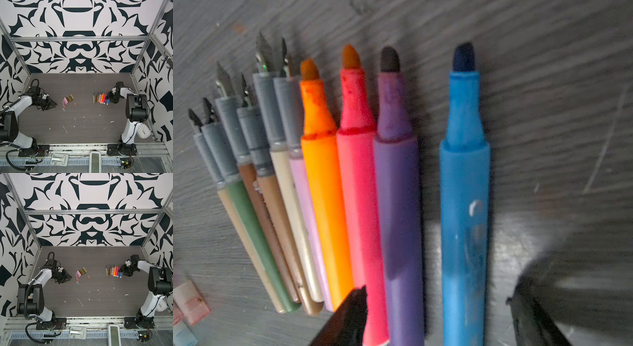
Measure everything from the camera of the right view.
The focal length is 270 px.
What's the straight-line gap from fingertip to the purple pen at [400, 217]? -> The distance separating the purple pen at [400, 217] from the fingertips is 30 millimetres.
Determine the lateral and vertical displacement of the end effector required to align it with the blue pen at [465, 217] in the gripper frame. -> Aligning the claw with the blue pen at [465, 217] in the gripper's own frame takes 8 millimetres to the right and 31 millimetres up.
